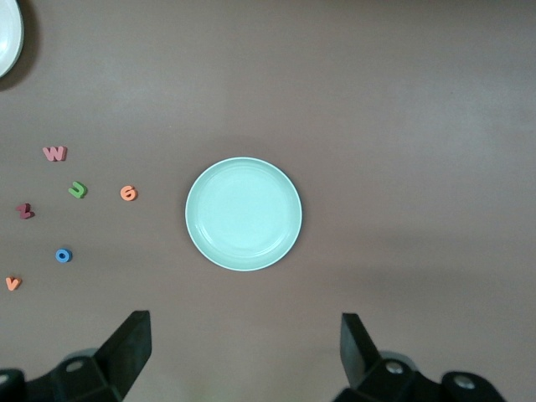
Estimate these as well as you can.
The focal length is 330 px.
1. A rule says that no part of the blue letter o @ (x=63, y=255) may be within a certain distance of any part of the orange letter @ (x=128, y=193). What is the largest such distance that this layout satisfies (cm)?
14.7 cm.
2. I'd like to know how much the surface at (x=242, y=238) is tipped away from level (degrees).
1°.
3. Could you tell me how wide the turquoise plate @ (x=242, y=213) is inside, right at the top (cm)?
18.8 cm.
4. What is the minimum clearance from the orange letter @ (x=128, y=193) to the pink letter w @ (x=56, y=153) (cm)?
11.2 cm.
